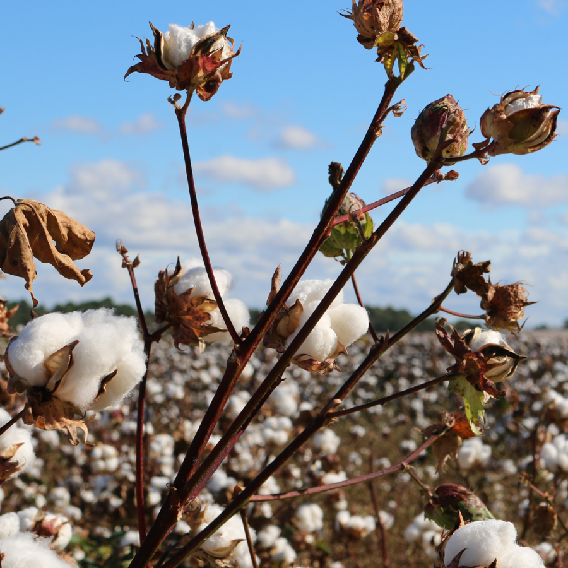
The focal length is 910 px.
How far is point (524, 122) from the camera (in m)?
0.453
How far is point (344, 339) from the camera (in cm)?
48.7
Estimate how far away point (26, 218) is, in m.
0.463
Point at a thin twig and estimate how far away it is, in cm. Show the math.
Location: (198, 220)
Edge pixels: (177, 106), (236, 343)
Size in pixels = √((236 - 177)² + (343 - 106)²) = 244 px
Actual size ≈ 12.2 cm
Distance = focal length · actual size / size in pixels = 910 · 12.2 / 244 = 45.5 cm
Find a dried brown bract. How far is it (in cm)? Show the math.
Location: (194, 65)
Edge pixels: (129, 67), (230, 62)
Size in pixels = √((230 - 129)² + (67 - 62)²) = 101 px
Actual size ≈ 5.3 cm
Distance = focal length · actual size / size in pixels = 910 · 5.3 / 101 = 47.8 cm
